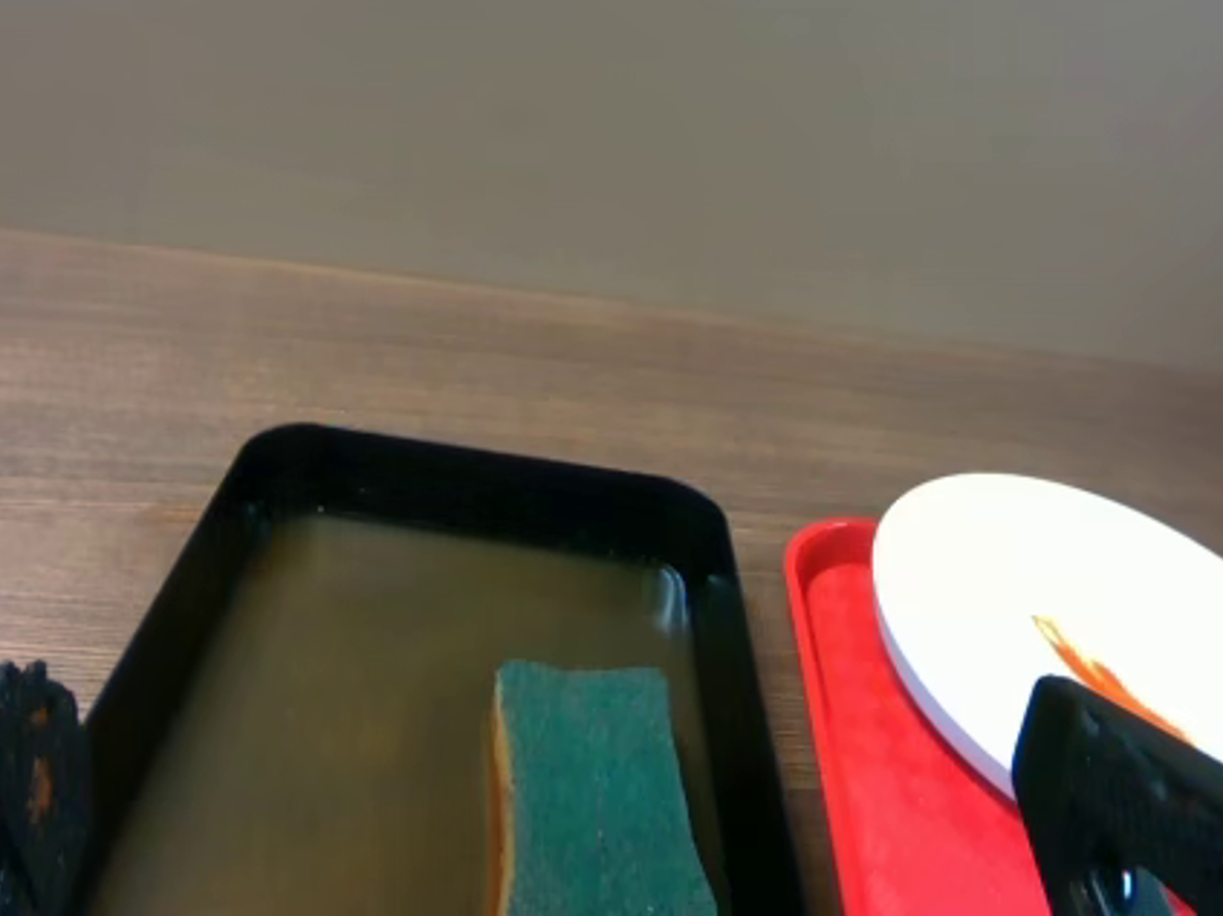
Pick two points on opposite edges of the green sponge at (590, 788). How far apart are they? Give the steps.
Real size ≈ 5.1 cm
Opposite edges: (495, 788), (680, 788)
Size in pixels = 680 − 495 = 185 px
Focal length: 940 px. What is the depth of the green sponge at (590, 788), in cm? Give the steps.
Distance = focal length × real size / size in pixels = 940 × 5.1 / 185 = 25.9 cm
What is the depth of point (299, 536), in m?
0.368
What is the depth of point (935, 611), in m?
0.365
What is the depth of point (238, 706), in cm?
29.5
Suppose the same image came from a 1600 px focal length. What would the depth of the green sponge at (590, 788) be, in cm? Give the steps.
Distance = focal length × real size / size in pixels = 1600 × 5.1 / 185 = 44.1 cm
